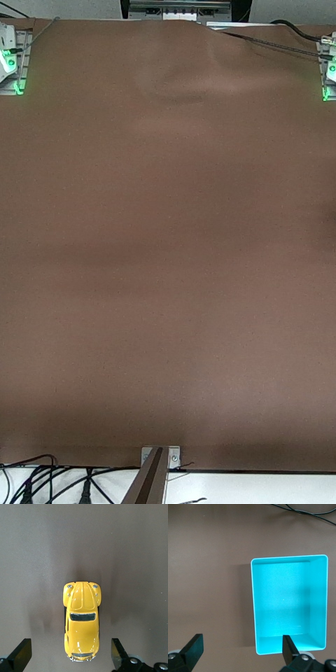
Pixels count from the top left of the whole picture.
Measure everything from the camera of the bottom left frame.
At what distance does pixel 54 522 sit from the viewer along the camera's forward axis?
0.540 ft

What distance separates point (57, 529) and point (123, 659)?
15.6 cm

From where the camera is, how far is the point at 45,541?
167mm

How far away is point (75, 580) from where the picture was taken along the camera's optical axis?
0.583 ft

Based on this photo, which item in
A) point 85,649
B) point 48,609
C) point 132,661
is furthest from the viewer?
point 48,609

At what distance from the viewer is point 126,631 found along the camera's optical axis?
0.638ft

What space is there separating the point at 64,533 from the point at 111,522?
0.196ft

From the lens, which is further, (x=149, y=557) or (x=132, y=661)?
(x=149, y=557)

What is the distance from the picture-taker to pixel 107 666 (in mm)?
200

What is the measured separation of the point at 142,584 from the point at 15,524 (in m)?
0.179

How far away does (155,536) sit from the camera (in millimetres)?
178

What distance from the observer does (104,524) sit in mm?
170

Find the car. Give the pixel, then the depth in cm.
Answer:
[82,619], 15.3 cm

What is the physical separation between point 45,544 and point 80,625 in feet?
0.352

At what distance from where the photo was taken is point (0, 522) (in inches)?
6.26

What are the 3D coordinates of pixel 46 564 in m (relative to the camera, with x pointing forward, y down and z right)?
(0.171, -0.030, -0.048)

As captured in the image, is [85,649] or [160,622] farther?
[160,622]

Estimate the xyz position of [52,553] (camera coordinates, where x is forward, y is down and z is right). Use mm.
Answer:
(170, -44, -39)
